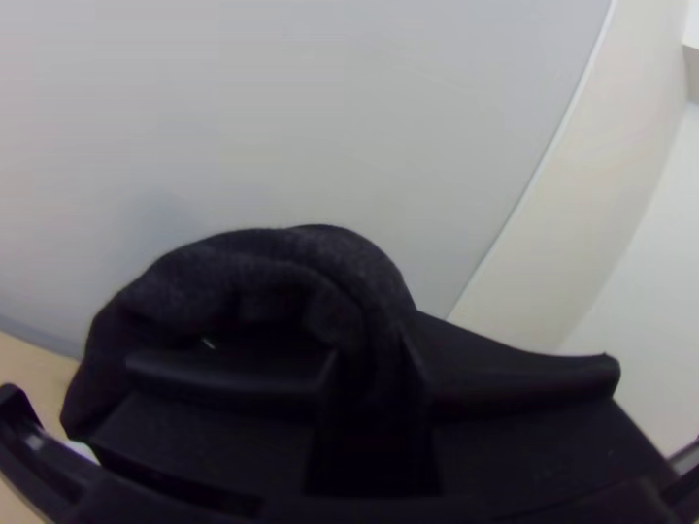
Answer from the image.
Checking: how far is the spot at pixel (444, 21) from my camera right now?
About 0.294 meters

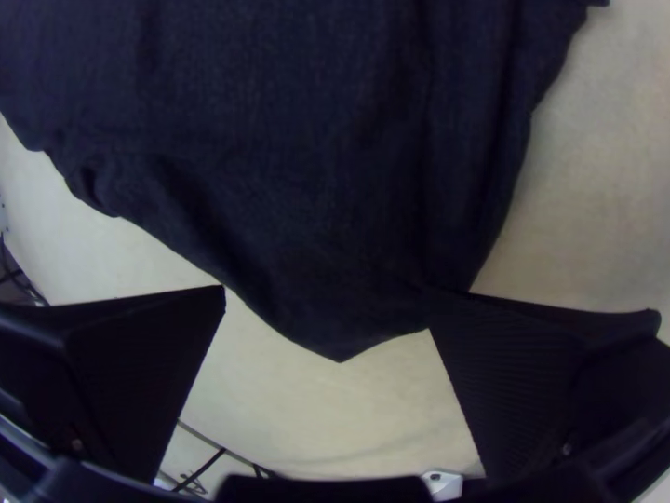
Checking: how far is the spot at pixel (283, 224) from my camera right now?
About 0.117 meters

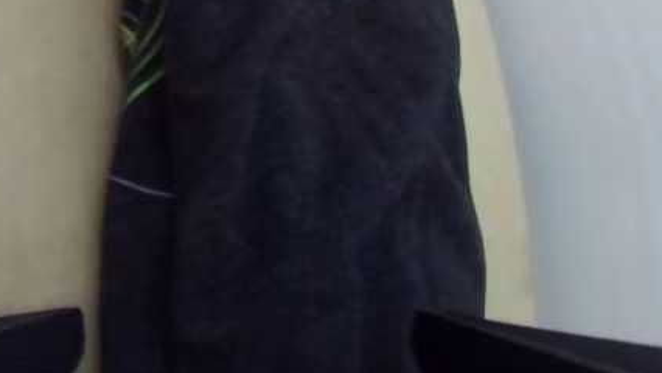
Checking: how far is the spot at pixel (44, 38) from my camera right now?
About 0.113 meters

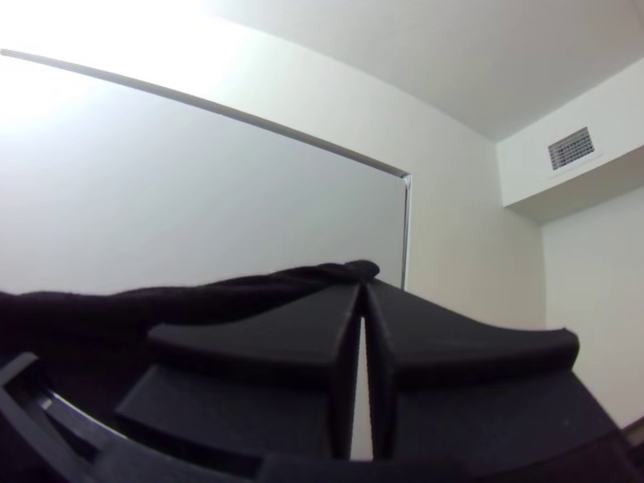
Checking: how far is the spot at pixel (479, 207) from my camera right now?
About 1.194 meters

